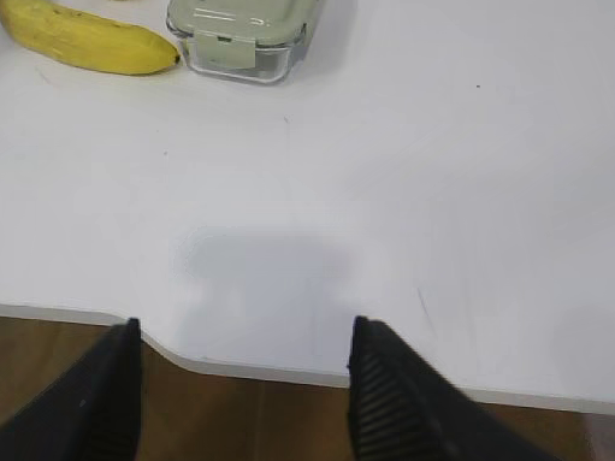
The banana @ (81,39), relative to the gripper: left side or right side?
left
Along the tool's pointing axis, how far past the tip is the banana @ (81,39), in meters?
about 0.375 meters
